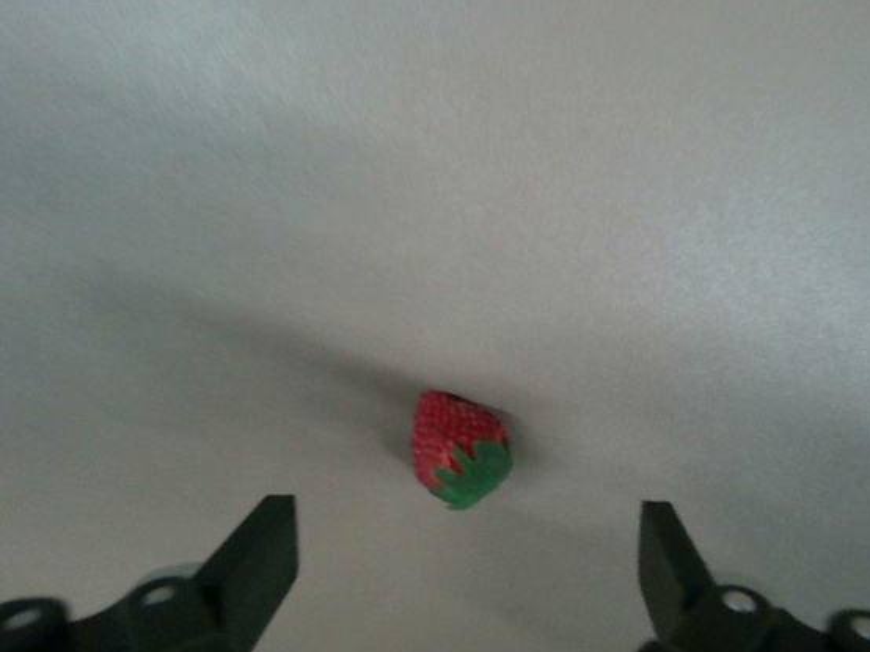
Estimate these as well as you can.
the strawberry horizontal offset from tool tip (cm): 0.5 left
